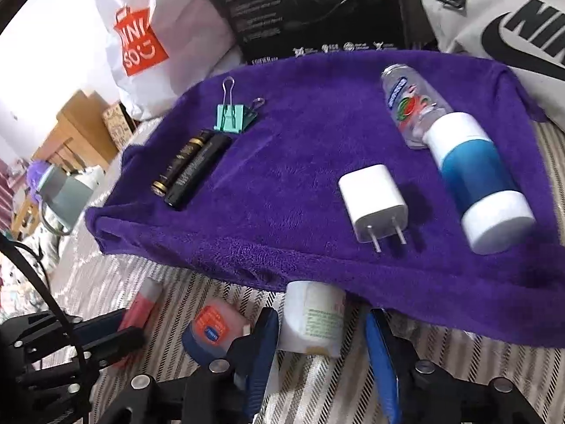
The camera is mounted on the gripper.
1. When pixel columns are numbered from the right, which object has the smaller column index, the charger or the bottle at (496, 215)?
the bottle
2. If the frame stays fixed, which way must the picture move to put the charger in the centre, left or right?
left
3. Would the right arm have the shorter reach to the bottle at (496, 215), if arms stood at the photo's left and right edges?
yes
